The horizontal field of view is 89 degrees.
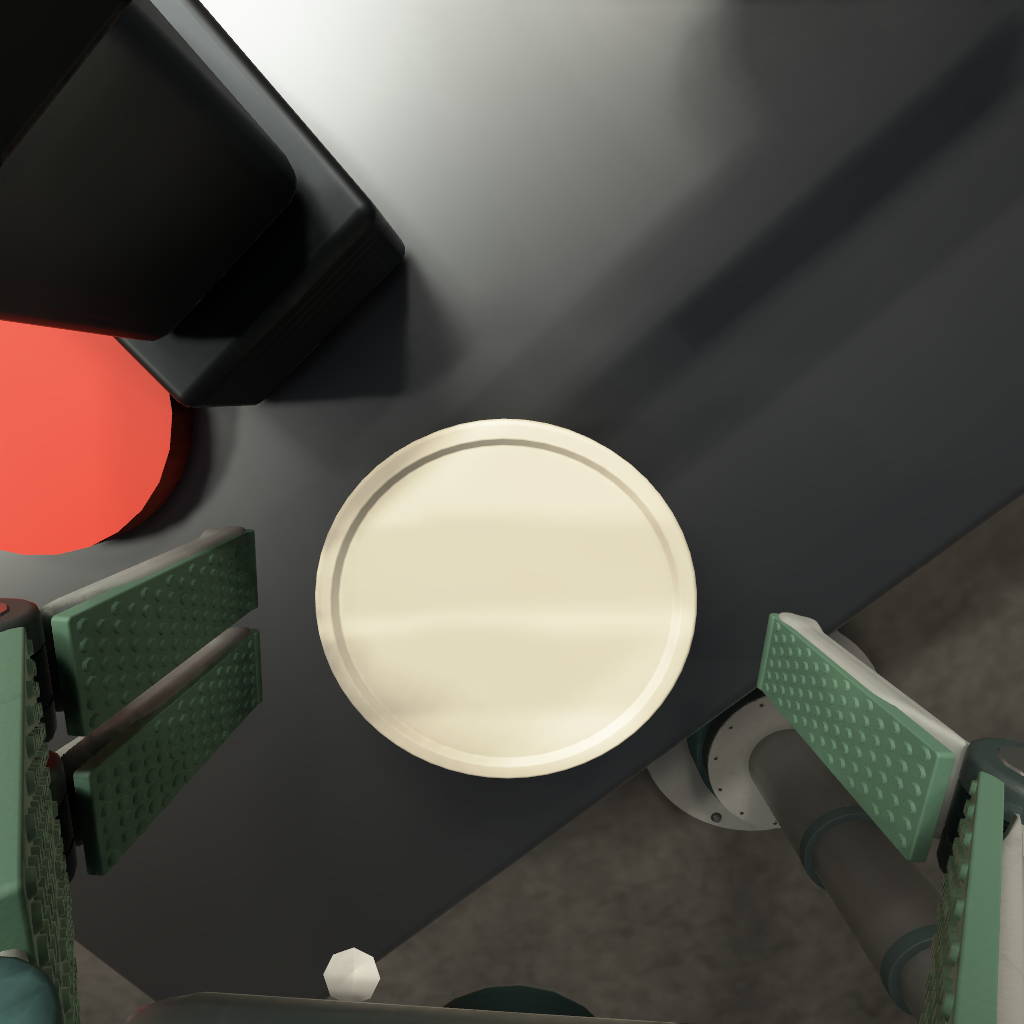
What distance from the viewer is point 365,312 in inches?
8.23

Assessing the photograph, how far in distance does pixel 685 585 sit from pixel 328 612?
0.106m

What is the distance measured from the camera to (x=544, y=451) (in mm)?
147

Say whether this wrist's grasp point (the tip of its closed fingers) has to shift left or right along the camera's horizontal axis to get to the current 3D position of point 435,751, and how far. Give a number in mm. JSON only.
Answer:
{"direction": "left", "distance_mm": 24}

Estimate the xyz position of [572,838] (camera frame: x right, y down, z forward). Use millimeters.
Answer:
(154, 831, 1332)

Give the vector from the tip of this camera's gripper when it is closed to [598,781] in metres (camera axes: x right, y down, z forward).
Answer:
(0.043, 0.091, 0.083)

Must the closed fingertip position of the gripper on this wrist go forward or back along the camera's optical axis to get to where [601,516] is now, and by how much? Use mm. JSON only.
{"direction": "back", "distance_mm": 21}

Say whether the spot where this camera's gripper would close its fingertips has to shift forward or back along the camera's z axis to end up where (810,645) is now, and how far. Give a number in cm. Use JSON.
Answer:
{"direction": "back", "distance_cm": 2.5}

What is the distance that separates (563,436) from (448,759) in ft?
0.354

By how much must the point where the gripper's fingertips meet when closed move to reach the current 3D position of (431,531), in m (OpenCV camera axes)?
(-0.023, -0.034, -0.019)

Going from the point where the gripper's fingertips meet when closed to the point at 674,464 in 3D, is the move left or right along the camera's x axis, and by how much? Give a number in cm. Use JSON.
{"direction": "right", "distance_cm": 6.9}

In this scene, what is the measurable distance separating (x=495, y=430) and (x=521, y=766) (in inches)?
4.20

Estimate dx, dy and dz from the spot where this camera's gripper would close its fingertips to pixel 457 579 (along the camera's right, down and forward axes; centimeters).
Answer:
(-1.6, -2.0, -1.6)

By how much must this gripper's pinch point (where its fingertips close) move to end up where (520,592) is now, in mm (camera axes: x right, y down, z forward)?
(3, -16, -15)

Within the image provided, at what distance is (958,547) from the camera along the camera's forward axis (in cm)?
115.0

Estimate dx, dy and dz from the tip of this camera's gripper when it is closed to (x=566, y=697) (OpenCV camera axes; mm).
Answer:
(17, 18, -8)

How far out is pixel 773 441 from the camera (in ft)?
0.714

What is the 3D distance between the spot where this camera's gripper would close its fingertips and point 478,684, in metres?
0.019

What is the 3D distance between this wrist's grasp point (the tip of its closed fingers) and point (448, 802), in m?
0.139

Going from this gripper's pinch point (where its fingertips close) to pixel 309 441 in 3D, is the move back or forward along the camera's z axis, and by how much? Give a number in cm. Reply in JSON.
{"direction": "forward", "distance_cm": 4.9}
